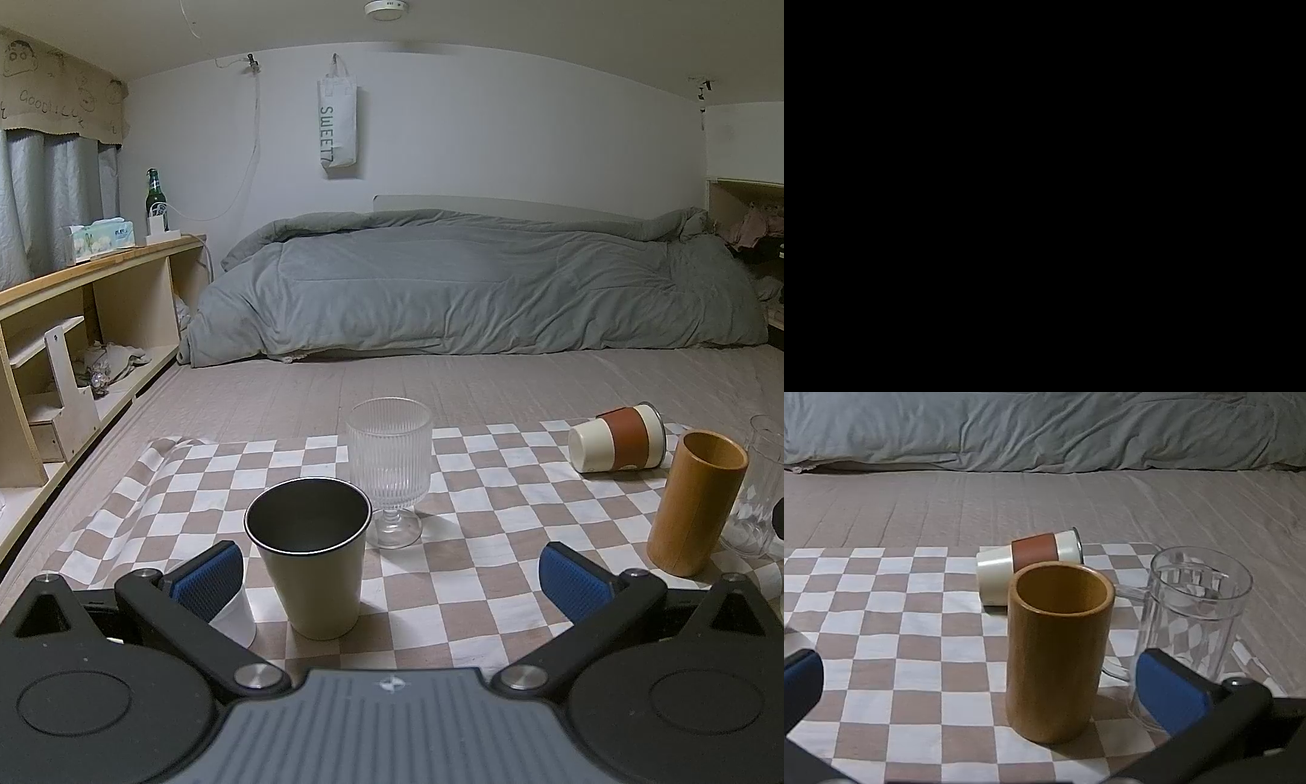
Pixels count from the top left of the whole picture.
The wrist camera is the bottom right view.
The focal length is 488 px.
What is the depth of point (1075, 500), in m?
0.982
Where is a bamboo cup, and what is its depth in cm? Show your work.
Location: (1059, 650)
Opposite edges: (1008, 648), (1103, 658)
Apparent span = sqrt((1103 - 1008)^2 + (658 - 648)^2) = 96 px
Physical span: about 6.4 cm
Depth = focal length * physical span / apparent span = 488 * 6.4 / 96 = 32.5 cm
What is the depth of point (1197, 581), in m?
0.328
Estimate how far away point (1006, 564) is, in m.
0.474
